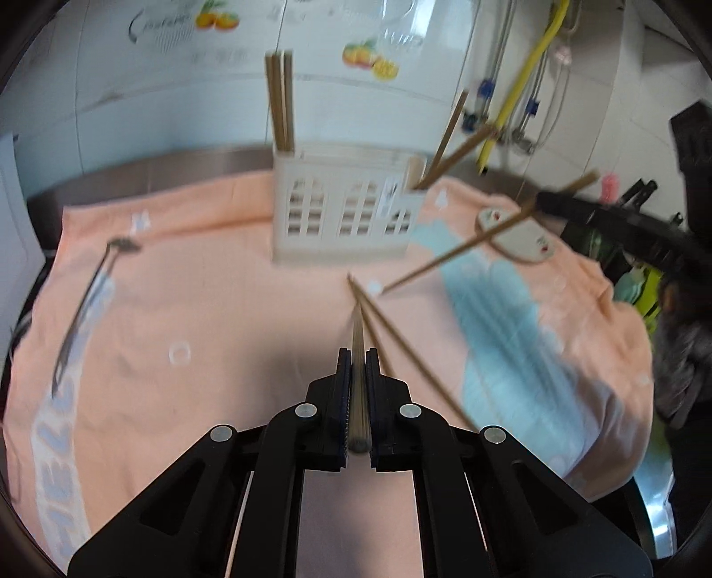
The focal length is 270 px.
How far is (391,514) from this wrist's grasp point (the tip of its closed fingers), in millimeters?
144

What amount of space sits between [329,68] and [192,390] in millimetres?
448

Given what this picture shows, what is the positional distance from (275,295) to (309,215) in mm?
98

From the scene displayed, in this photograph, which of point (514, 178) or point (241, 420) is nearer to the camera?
point (241, 420)

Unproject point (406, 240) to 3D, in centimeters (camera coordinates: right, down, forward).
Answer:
(6.7, -6.6, 37.9)

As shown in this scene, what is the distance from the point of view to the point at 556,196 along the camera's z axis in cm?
13.3

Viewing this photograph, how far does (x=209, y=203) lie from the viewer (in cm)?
34.7

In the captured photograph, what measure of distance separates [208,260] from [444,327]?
0.307 meters

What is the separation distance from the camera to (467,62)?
35.6 centimetres

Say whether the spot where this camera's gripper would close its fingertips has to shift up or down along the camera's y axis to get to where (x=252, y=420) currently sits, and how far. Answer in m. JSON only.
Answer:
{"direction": "down", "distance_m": 0.074}

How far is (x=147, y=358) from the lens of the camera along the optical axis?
20.0 centimetres

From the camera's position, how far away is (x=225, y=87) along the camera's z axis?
10.98 inches

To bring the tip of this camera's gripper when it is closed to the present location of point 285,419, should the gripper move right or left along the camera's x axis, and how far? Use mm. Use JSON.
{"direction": "left", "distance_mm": 22}

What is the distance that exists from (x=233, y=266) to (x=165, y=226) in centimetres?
14.6

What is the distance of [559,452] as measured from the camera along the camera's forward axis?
0.655 feet

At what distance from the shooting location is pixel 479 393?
25.1cm

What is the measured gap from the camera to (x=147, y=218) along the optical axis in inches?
12.64

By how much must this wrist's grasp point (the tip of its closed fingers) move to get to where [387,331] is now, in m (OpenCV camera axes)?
(0.031, 0.012, 0.163)

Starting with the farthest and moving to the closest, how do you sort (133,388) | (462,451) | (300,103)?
(300,103)
(133,388)
(462,451)

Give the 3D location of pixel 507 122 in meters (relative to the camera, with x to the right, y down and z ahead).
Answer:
(0.326, -0.363, 0.455)

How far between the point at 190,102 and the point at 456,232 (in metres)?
0.518

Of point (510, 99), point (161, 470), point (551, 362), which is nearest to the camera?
point (161, 470)

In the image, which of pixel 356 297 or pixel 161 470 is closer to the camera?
pixel 161 470

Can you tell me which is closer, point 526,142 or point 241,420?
point 241,420

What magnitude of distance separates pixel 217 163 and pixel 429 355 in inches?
15.15

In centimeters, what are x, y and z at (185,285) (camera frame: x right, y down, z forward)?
(-20.4, -0.2, 27.6)

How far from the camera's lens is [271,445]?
2.44 inches
